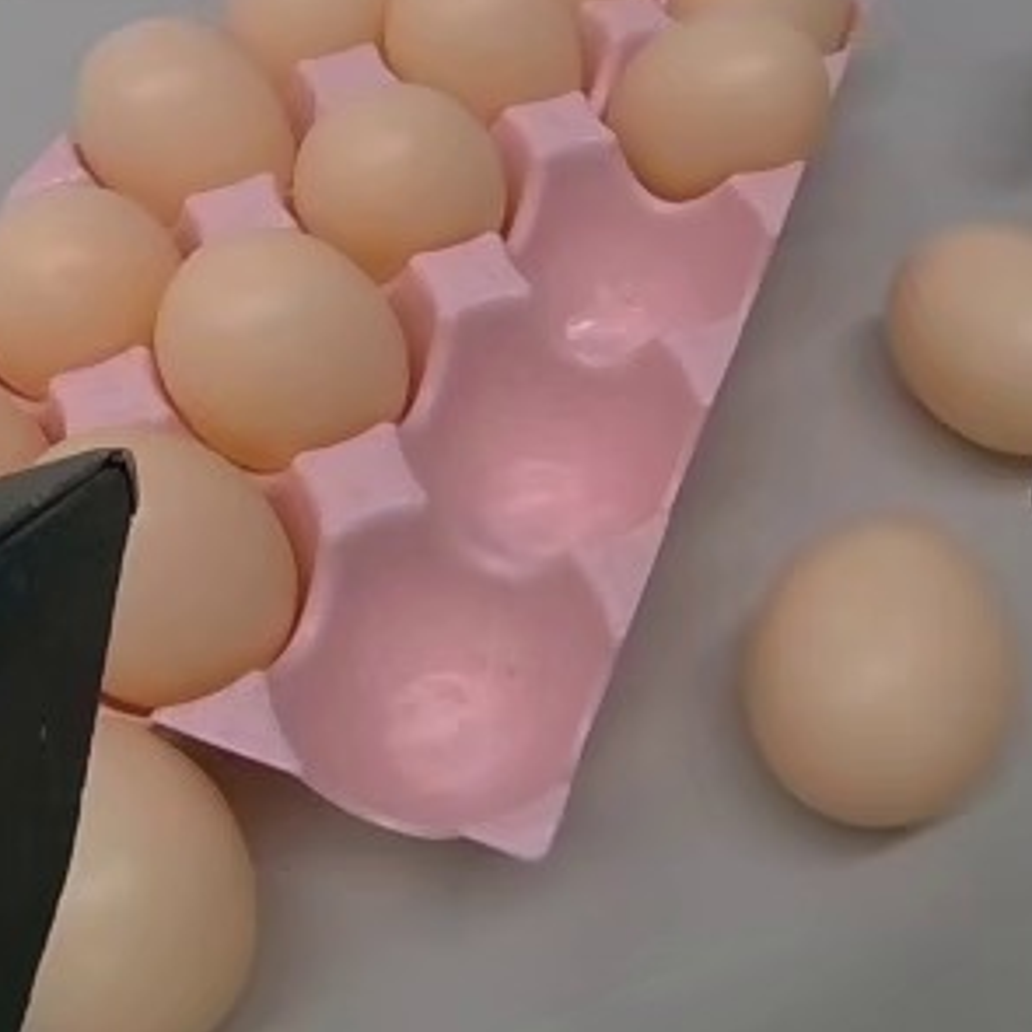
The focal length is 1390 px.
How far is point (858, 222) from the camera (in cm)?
29.5
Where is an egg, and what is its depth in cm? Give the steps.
Location: (883, 652)
Edge pixels: (881, 522), (881, 827)
Size in pixels = 827 - 522 = 305 px
Physical size ≈ 4.4 cm
Depth = focal length * physical size / size in pixels = 1390 * 4.4 / 305 = 20.1 cm
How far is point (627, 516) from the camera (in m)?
0.22
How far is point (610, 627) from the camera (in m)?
0.20
